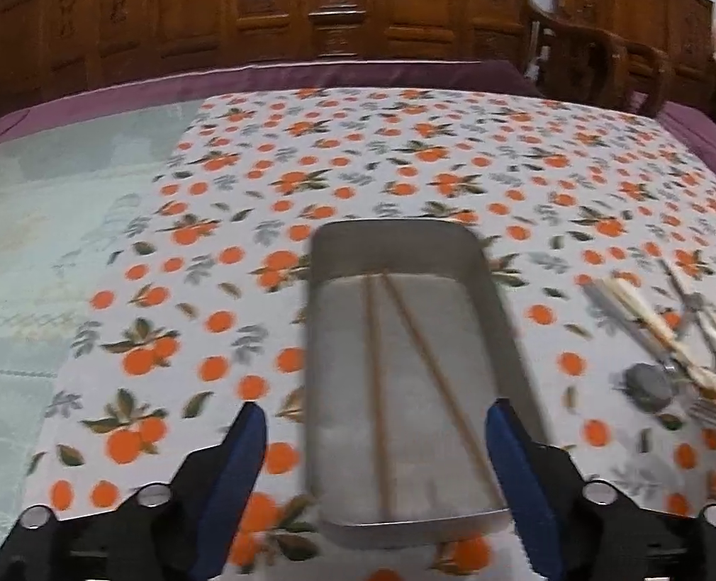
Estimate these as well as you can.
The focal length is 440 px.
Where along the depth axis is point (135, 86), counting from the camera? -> Estimated at 1.093m.
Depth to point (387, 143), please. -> I'd say 0.513m.
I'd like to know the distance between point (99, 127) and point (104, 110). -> That's roughly 0.498m.
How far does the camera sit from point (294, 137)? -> I'd estimate 0.527m.
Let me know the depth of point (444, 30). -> 1.128m.
